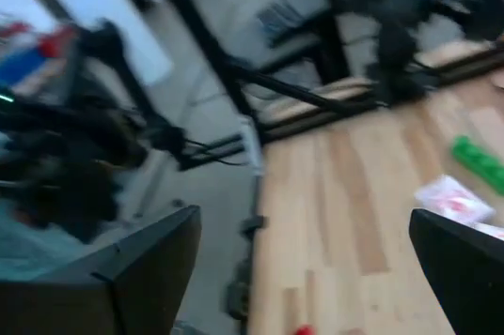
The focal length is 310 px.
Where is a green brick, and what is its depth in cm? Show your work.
Position in the image: (469, 153)
Opposite edges: (478, 175), (493, 156)
Apparent size = sqrt((493 - 478)^2 + (175 - 156)^2) = 24 px
Real size ≈ 3.7 cm
Depth = focal length * real size / apparent size = 310 * 3.7 / 24 = 47.8 cm
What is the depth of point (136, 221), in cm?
209.3
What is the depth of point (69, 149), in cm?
129.5
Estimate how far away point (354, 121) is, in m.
0.741
